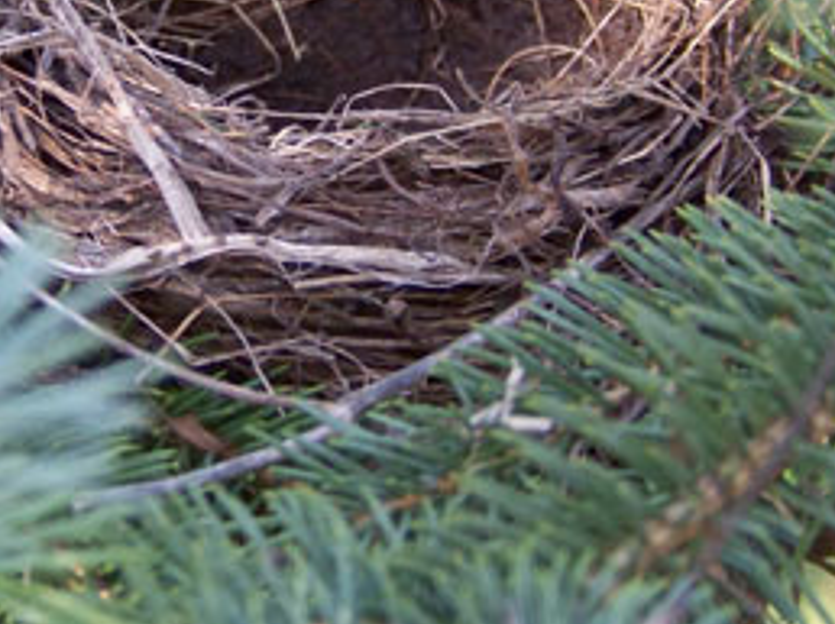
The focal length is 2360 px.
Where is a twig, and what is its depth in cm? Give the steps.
Position in the image: (318, 431)
Edges: (76, 509), (535, 305)
Size in pixels = sqrt((535 - 76)^2 + (509 - 305)^2) = 502 px
True size ≈ 8.0 cm
Depth = focal length * true size / size in pixels = 2360 * 8.0 / 502 = 37.6 cm
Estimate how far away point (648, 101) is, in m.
0.48
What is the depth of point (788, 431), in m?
0.33
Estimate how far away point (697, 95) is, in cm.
48.4
